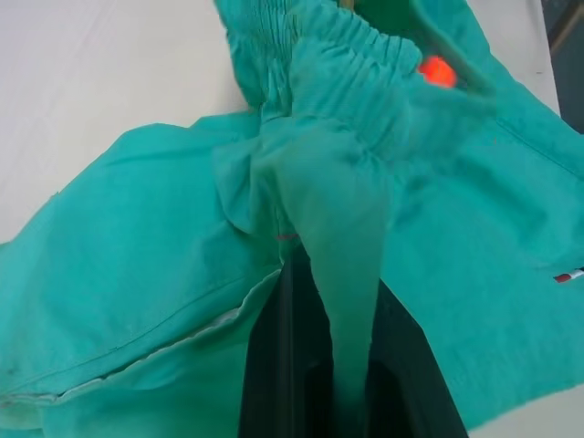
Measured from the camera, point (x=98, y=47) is 30.0 cm away.
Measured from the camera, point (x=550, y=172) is 18.8 cm away.
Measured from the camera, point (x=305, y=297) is 6.7 cm away.
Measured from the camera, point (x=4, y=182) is 24.3 cm away.
